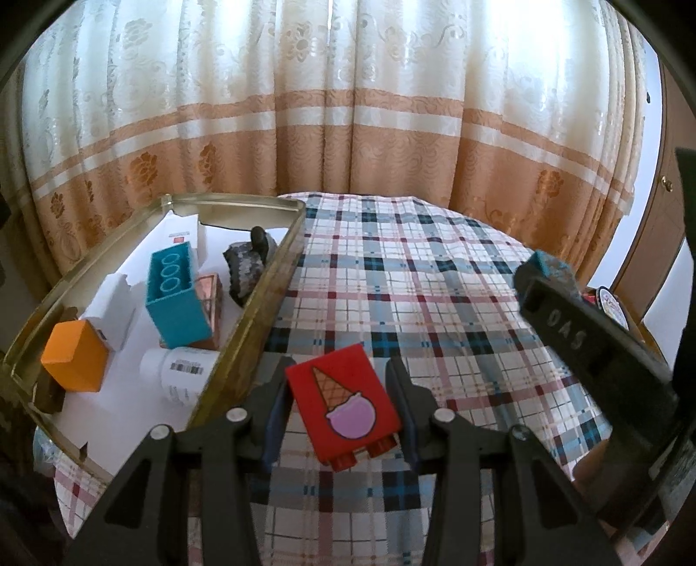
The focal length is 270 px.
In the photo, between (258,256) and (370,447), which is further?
(258,256)

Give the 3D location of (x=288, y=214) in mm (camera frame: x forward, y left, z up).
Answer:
(278, 57, 91)

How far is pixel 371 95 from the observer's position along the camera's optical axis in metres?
0.330

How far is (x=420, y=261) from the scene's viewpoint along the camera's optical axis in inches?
11.18

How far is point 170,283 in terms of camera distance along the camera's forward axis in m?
0.135

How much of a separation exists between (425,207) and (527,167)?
32.4cm

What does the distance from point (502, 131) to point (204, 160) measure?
1.990 ft

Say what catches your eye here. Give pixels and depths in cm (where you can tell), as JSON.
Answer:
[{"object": "plaid tablecloth", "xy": [413, 278], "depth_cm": 25.9}, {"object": "glass tray", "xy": [257, 314]}, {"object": "teal brick", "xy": [175, 300], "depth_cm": 12.3}, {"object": "white bottle", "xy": [180, 374], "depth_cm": 11.4}, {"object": "orange cube", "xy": [73, 361]}, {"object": "red block", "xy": [343, 402], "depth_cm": 8.6}]

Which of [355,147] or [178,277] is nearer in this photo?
[178,277]

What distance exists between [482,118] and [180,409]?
571 mm

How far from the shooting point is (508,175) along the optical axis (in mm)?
464

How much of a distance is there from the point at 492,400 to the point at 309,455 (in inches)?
5.09

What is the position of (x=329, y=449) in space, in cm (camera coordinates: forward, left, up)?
(7.6, 0.3, -4.9)

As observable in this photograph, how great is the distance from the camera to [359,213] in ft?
1.175

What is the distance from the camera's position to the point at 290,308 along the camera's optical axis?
0.221 m

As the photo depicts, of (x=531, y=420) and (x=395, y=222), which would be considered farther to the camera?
(x=395, y=222)

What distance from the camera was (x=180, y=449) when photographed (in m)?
0.061

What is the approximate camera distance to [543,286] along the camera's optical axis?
0.080 m
